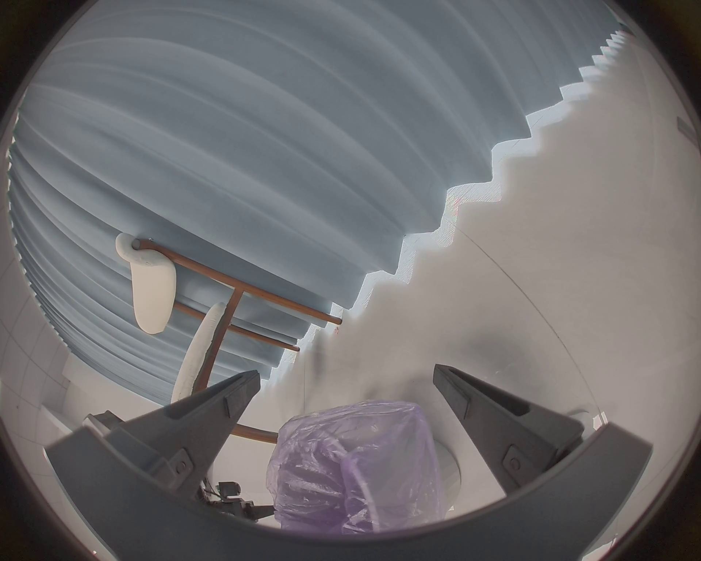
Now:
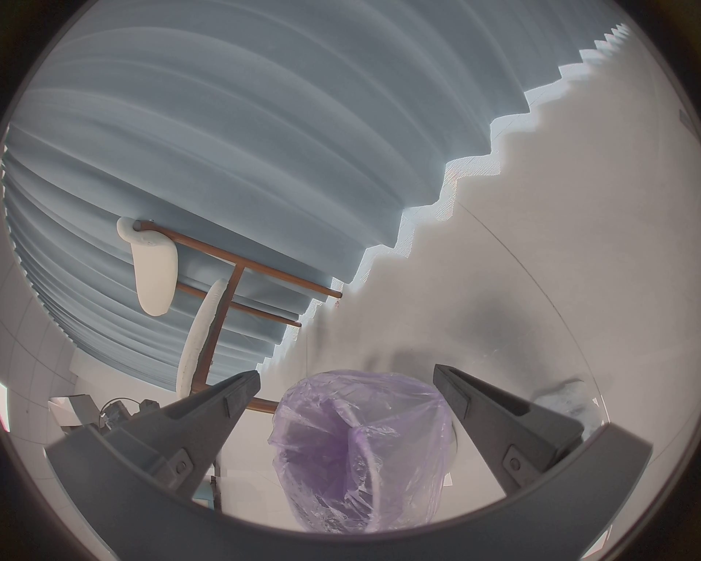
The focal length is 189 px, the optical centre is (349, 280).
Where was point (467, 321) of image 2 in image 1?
[469, 351]
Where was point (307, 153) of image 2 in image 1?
[309, 179]
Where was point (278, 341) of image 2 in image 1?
[276, 364]
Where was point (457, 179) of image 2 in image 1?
[458, 205]
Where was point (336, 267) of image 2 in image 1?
[336, 293]
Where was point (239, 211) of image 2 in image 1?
[240, 235]
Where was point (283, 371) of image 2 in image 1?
[279, 394]
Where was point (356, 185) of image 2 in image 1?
[357, 212]
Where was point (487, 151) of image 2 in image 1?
[489, 178]
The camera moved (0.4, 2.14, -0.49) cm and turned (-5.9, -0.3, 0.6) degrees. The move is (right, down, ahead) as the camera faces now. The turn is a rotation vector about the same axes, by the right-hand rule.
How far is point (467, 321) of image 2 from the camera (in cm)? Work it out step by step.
In image 1: (469, 351)
Lens distortion: too large to triangulate
Depth by eye ≈ 32.8 cm
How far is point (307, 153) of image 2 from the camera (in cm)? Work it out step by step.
In image 1: (309, 179)
Lens distortion: too large to triangulate
Depth by eye ≈ 39.0 cm
